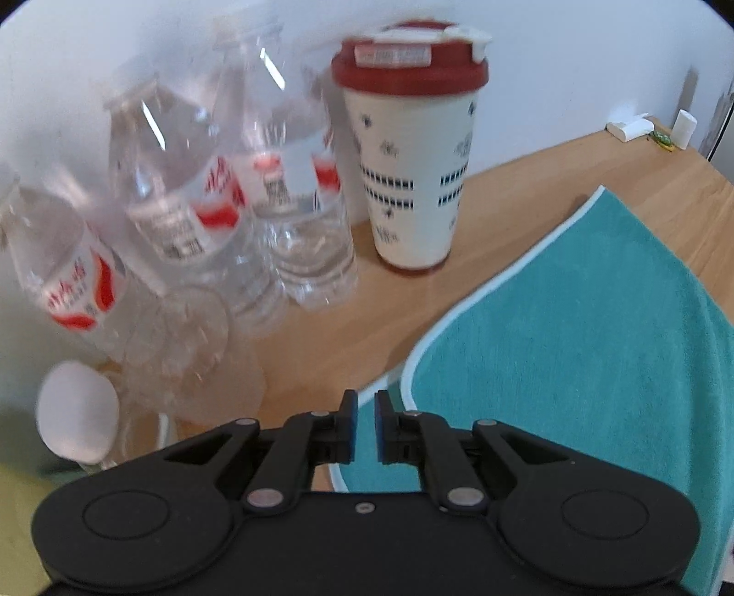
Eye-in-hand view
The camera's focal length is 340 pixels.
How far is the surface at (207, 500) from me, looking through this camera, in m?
Depth: 0.053 m.
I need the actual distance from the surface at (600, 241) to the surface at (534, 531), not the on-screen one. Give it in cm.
Estimated: 30.8 cm.
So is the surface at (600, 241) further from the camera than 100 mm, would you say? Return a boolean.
true
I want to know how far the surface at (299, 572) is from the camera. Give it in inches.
The surface at (299, 572) sits about 1.5 in away.
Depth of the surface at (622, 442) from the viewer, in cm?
Looks like 17.5 cm.
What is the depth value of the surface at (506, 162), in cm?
Depth: 33.9 cm.
